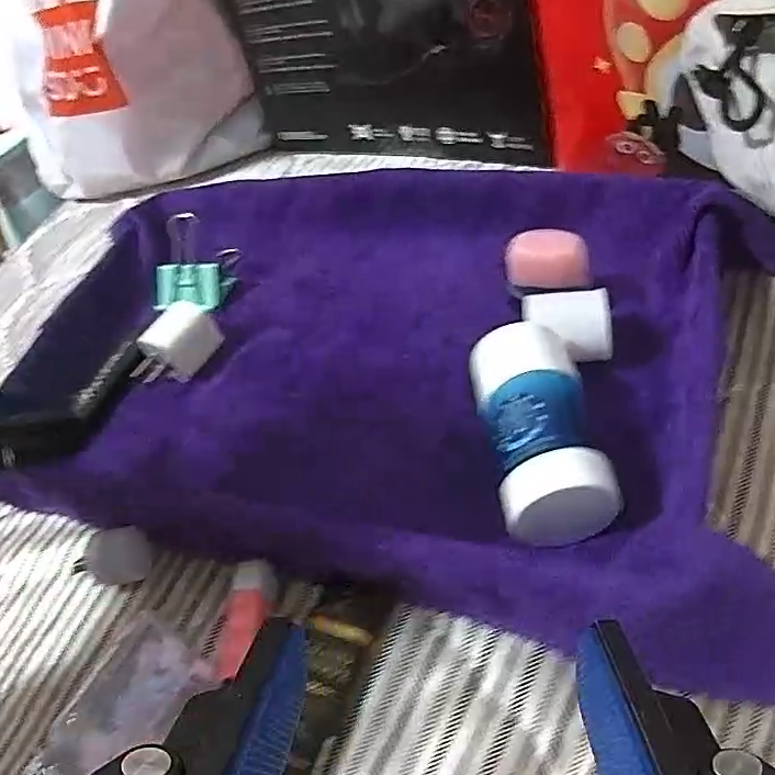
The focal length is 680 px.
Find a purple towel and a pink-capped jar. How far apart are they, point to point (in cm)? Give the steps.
Purple towel: pixel (363, 419), depth ≈ 27.7 cm
Pink-capped jar: pixel (547, 262), depth ≈ 26.9 cm
Difference across the image ≈ 10.0 cm
Depth difference = 27.7 − 26.9 = 0.8 cm
Straight-line distance = √(difference across the image² + depth difference²) = √(10.0² + 0.8²) = 10.0 cm
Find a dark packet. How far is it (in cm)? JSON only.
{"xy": [336, 672], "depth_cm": 20.8}
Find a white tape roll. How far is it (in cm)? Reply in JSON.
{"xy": [574, 323], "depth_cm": 25.2}
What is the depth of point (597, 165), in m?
0.337
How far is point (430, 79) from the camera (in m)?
0.356
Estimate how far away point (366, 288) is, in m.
0.329
